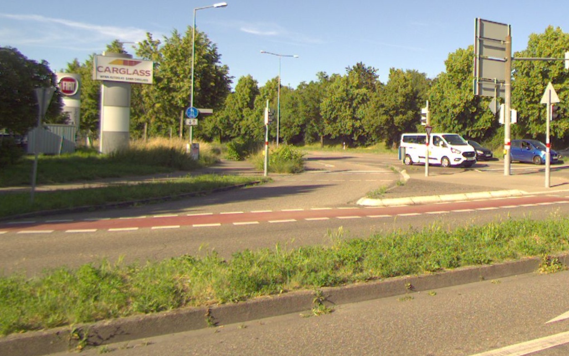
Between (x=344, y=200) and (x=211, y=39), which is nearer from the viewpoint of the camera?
(x=344, y=200)

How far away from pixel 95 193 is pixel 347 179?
9.64 m

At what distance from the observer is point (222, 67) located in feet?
118

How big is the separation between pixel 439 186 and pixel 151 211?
8435 mm

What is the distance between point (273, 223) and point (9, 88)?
15.6 meters

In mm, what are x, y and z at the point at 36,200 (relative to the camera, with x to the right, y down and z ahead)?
(-5684, 455, 13950)

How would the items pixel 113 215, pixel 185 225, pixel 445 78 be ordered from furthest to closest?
1. pixel 445 78
2. pixel 113 215
3. pixel 185 225

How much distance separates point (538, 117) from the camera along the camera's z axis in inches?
1957

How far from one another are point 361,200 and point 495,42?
46.1 ft

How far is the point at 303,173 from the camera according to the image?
25.0 m

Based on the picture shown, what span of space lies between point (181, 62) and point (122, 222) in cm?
2469

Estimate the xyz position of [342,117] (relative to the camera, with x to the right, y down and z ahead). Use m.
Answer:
(8.54, -8.47, 78.70)

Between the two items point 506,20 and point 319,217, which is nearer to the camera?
point 319,217

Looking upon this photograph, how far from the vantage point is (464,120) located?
58686mm

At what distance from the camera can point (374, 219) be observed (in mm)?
10625

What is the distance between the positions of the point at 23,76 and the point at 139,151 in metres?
6.81

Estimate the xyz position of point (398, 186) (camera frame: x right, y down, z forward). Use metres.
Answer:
(3.51, 0.25, 16.54)

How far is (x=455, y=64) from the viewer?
58294 mm

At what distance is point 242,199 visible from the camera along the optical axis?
15113 mm

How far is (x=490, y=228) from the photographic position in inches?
289

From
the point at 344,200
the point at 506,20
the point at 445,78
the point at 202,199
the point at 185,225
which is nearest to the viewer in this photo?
the point at 185,225

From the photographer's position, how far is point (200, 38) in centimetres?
3645

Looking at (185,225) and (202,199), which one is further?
(202,199)
